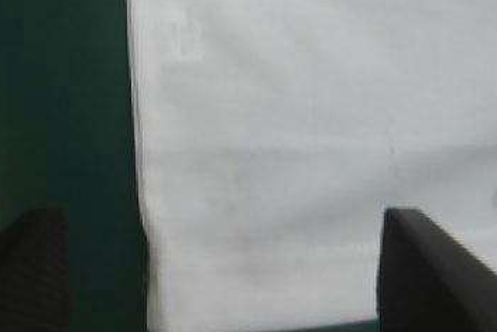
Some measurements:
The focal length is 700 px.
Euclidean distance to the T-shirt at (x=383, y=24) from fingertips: 12cm
